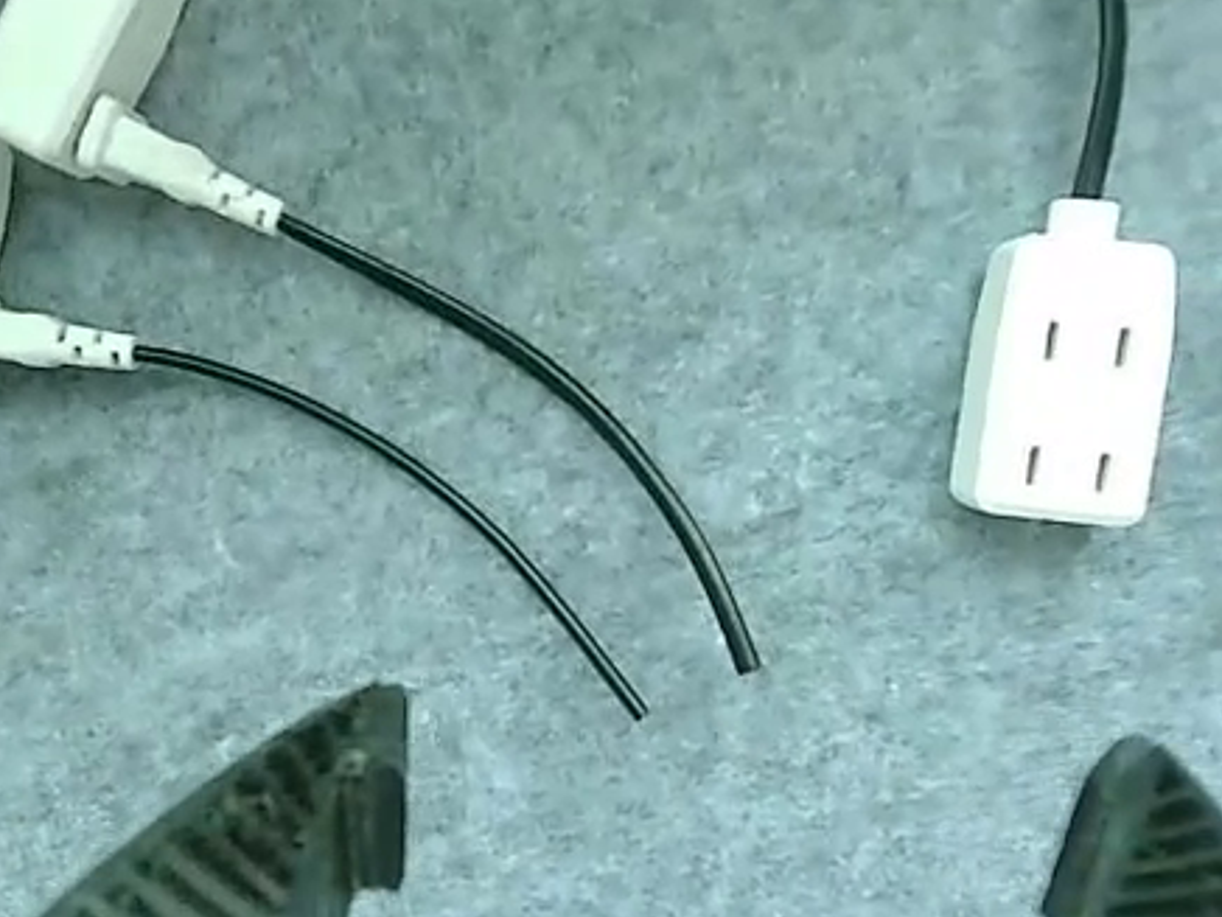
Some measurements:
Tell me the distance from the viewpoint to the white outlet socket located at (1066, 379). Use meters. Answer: ~0.220 m
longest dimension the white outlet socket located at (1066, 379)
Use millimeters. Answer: ~57 mm
